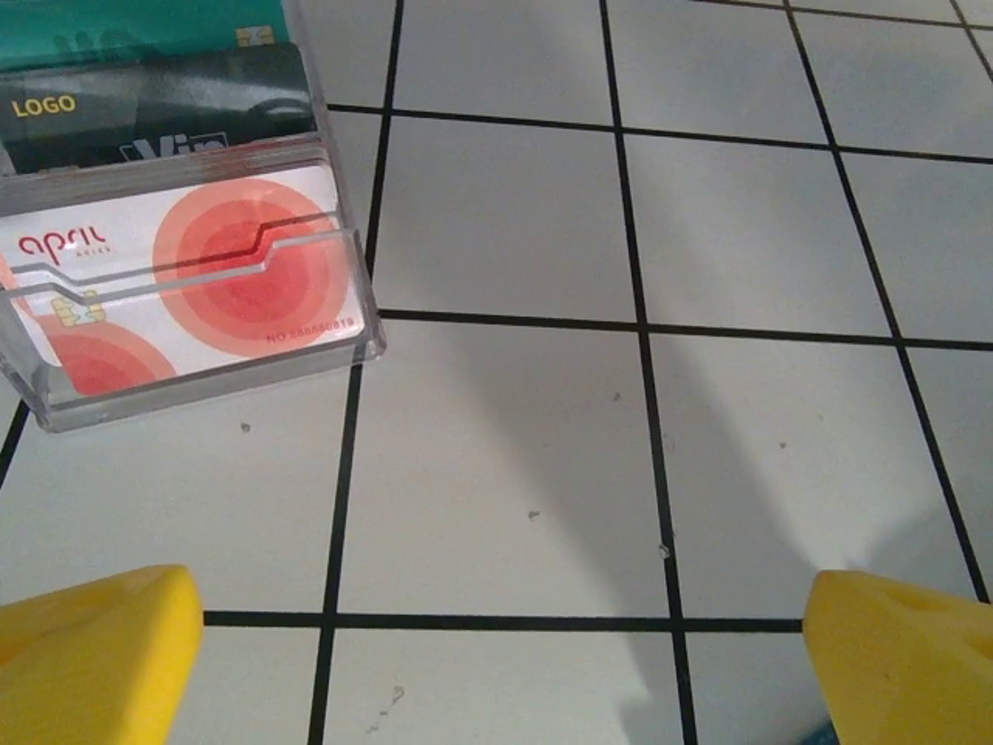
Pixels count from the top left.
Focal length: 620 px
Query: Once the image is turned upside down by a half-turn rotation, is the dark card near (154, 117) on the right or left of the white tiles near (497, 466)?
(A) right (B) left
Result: (A)
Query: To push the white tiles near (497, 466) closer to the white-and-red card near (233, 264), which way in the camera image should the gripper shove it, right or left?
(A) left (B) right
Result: (A)
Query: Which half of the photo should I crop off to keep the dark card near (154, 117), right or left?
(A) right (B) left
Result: (A)
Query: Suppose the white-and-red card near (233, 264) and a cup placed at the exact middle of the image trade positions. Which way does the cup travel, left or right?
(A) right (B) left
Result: (B)
